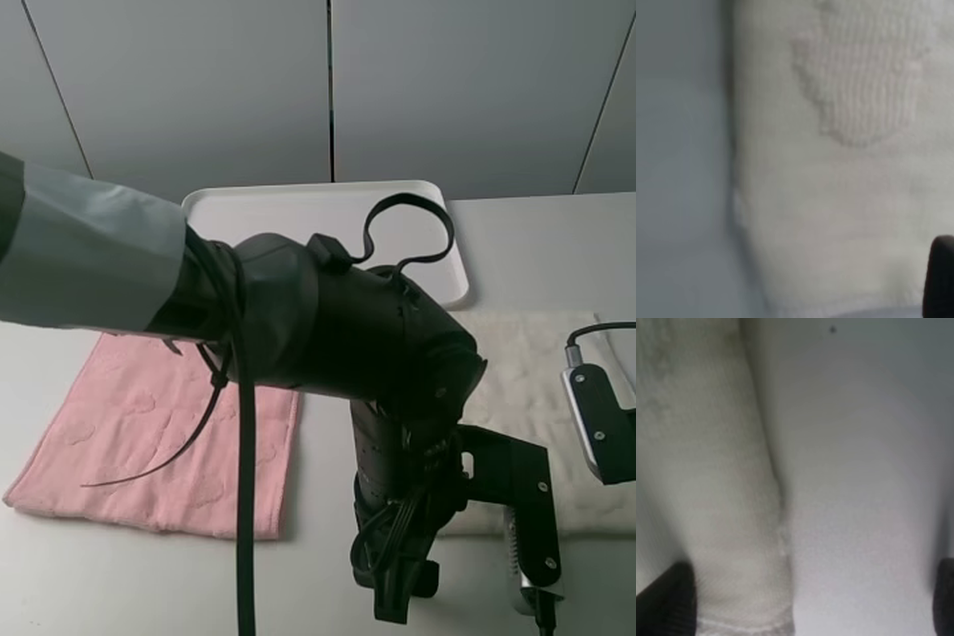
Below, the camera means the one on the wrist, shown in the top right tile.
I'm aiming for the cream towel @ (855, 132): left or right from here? right
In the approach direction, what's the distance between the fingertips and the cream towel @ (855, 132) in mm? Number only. 11
